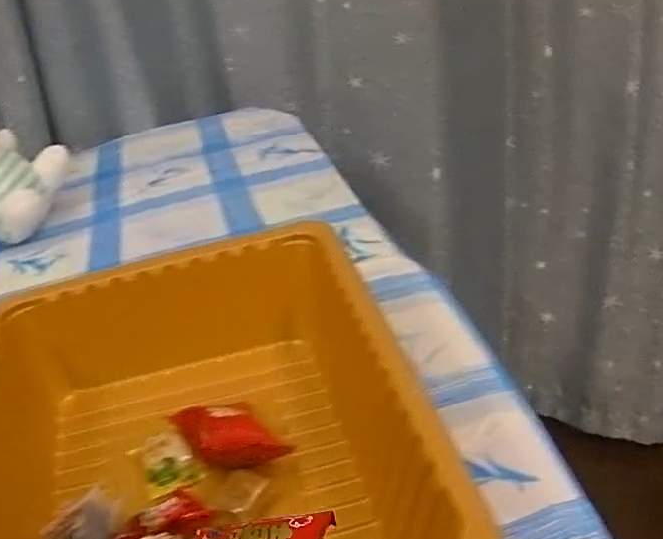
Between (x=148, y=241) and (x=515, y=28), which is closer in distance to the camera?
(x=148, y=241)

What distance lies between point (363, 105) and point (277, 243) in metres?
0.543

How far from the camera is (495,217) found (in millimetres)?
1139

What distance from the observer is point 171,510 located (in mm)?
317

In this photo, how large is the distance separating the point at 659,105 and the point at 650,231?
0.684 ft

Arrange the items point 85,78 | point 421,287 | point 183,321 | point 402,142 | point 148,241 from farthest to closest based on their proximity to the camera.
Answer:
point 402,142 > point 85,78 > point 148,241 > point 421,287 > point 183,321

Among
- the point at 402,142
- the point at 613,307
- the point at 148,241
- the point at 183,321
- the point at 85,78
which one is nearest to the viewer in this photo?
the point at 183,321

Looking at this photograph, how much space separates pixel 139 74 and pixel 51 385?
0.494m

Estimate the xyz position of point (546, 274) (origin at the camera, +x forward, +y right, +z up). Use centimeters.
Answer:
(120.5, 35.5, -0.1)

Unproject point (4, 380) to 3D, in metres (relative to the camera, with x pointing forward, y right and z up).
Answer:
(0.370, -0.175, -0.056)

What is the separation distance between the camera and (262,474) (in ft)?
1.166

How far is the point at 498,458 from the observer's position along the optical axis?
1.151 ft

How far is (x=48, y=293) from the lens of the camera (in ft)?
1.371

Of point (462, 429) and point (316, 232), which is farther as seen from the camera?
point (316, 232)

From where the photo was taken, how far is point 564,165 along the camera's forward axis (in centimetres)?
111.1

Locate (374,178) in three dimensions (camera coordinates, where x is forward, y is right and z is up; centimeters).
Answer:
(99.0, 5.8, 12.1)

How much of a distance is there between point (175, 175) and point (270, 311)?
0.307 meters

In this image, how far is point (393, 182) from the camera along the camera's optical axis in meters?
0.992

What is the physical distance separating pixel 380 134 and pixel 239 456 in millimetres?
678

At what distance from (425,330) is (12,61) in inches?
23.85

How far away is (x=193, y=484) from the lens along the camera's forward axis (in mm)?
351

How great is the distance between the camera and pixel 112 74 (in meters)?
0.811

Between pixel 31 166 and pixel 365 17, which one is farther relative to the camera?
pixel 365 17
